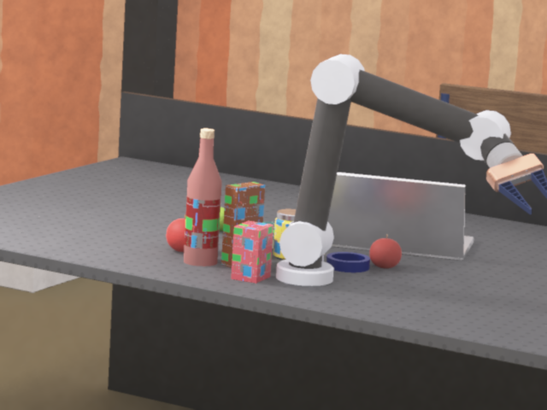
will need to grip the box seen at (252, 252), how wide is it
Answer:
0.09m.
I'm wondering whether the bottle is less wide than 0.2m. Reply YES or NO.
Answer:
YES.
If you measured the bottle with a tape, what would you get along its longest side?
Answer:
0.30m.
I'd like the real length of the box seen at (252, 252), please.
Answer:
0.13m.
